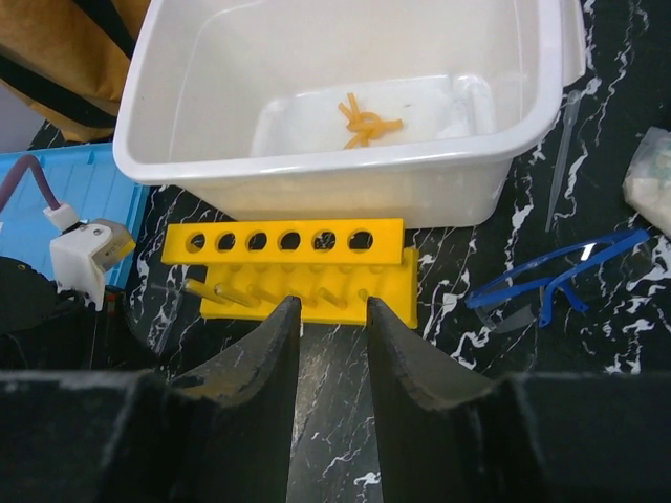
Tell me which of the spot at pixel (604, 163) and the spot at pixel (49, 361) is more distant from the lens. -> the spot at pixel (604, 163)
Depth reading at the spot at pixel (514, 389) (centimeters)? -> 3.5 cm
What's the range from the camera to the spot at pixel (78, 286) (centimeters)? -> 34.0 cm
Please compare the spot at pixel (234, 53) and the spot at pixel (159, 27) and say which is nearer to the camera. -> the spot at pixel (159, 27)
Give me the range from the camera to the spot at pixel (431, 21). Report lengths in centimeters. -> 40.1 cm
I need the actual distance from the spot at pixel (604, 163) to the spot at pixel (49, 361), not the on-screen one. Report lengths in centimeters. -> 51.2 cm
